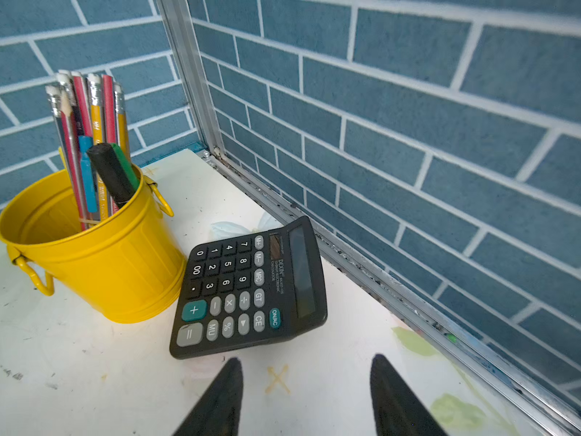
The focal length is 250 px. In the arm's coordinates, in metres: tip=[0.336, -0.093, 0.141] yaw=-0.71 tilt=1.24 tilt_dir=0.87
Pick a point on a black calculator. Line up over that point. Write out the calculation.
Black calculator: at (249, 291)
Spot straight below the gripper: (305, 426)
Error right in the picture ≈ -0.052 m
Error up in the picture ≈ 0.097 m
Picture right, in the arm's axes = (cos(yaw), sin(yaw)) = (cos(-0.71), sin(-0.71)) = (0.758, -0.652)
Picture up, in the arm's axes = (-sin(yaw), cos(yaw)) = (0.652, 0.758)
Move = error right * picture right + error up * picture up = -0.052 * (0.758, -0.652) + 0.097 * (0.652, 0.758) = (0.024, 0.107) m
Goal = tip + move = (0.336, -0.093) + (0.024, 0.107) = (0.360, 0.014) m
Distance to move = sqrt(0.024^2 + 0.107^2) = 0.110 m
Lined up already (within 0.02 m)? 0.110 >= 0.02, so no
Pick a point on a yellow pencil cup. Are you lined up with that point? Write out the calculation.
Yellow pencil cup: at (98, 256)
Spot straight below the gripper: (305, 426)
Error right in the picture ≈ -0.152 m
Error up in the picture ≈ 0.087 m
Picture right, in the arm's axes = (cos(yaw), sin(yaw)) = (cos(-0.71), sin(-0.71)) = (0.758, -0.652)
Picture up, in the arm's axes = (-sin(yaw), cos(yaw)) = (0.652, 0.758)
Move = error right * picture right + error up * picture up = -0.152 * (0.758, -0.652) + 0.087 * (0.652, 0.758) = (-0.058, 0.165) m
Goal = tip + move = (0.336, -0.093) + (-0.058, 0.165) = (0.278, 0.072) m
Distance to move = sqrt((-0.058)^2 + 0.165^2) = 0.175 m
Lined up (within 0.02 m)? 0.175 >= 0.02, so no
